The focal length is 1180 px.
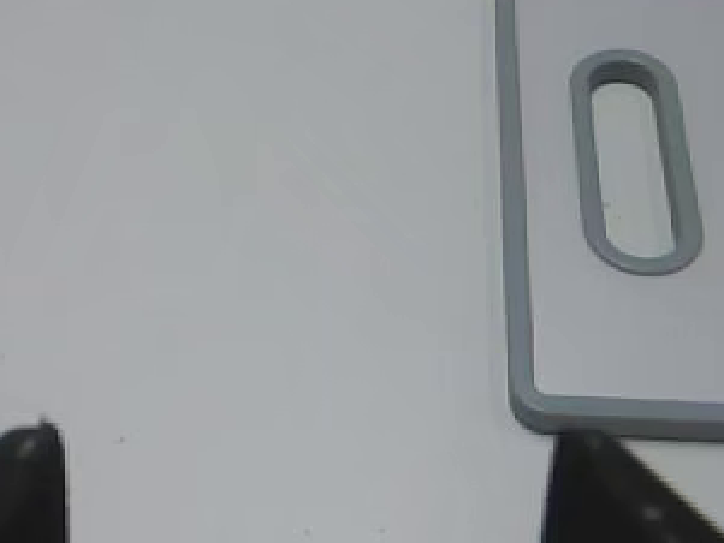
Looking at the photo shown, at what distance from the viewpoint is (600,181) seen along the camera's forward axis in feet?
1.451

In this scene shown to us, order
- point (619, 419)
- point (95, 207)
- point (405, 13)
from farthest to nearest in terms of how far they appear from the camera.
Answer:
point (405, 13)
point (95, 207)
point (619, 419)

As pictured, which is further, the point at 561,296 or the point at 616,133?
the point at 616,133

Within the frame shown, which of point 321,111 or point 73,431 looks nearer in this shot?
point 73,431

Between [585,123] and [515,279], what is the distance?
0.081 metres

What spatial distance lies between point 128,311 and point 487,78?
17.6cm

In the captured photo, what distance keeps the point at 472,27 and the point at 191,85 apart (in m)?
0.122

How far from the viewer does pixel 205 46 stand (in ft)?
1.655

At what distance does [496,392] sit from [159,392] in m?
0.112

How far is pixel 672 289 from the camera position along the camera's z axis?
41.0 cm

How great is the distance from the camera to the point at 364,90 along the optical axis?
483 millimetres

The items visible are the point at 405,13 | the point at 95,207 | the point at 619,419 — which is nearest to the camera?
the point at 619,419

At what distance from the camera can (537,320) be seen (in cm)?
40.5

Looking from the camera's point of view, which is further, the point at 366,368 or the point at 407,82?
the point at 407,82

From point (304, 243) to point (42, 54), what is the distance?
166 mm

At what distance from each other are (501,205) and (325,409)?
106 mm

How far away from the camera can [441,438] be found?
1.248 feet

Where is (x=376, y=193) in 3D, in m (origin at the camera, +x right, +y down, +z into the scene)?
(0.005, -0.030, 0.447)

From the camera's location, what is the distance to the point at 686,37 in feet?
1.600

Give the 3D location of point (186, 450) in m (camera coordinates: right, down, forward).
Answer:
(-0.057, 0.058, 0.382)

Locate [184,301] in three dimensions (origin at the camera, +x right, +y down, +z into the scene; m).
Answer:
(-0.064, 0.011, 0.419)

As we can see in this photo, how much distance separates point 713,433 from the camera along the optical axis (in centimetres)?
37.8

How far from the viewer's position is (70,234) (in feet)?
1.450
